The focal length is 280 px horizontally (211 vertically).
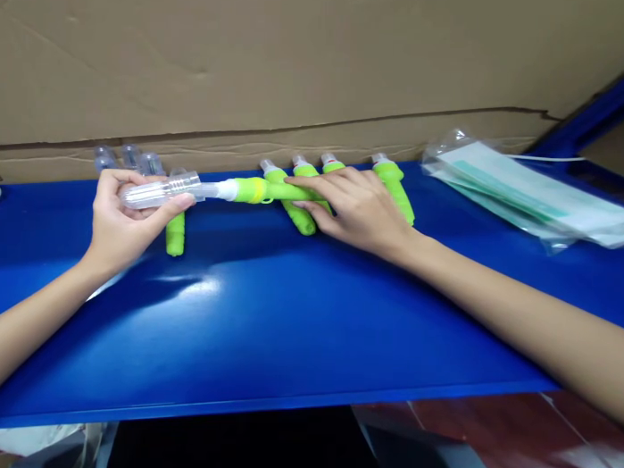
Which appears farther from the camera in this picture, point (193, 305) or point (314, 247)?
point (314, 247)

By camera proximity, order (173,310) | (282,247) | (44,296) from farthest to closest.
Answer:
(282,247) → (173,310) → (44,296)

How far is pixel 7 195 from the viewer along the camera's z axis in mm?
301

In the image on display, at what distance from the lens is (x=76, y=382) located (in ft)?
0.62

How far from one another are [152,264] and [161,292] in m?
0.04

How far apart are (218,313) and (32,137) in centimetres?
38.4

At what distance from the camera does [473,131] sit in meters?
0.55

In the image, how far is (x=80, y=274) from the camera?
19.2 cm

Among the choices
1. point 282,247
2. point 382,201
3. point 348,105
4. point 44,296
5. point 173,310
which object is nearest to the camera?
point 44,296

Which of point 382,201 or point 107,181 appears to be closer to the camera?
point 107,181

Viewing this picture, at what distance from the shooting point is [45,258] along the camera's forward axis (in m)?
0.34

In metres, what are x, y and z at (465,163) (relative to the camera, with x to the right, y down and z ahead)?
(0.206, -0.138, 0.524)

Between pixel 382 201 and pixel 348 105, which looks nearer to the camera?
pixel 382 201

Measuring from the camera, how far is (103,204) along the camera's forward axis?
0.20 m

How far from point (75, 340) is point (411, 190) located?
1.789 ft

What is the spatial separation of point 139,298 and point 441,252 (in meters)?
0.30

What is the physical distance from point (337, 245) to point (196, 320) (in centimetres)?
19.9

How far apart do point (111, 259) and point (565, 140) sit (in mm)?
730

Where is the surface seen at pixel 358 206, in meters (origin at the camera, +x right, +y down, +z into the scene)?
(0.038, -0.034, 0.298)

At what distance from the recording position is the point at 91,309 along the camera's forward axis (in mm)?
226

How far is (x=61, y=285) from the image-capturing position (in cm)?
18.1

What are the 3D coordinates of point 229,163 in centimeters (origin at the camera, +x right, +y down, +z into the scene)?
(-12.3, -14.7, 42.7)

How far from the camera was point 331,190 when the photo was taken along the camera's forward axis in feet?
0.97
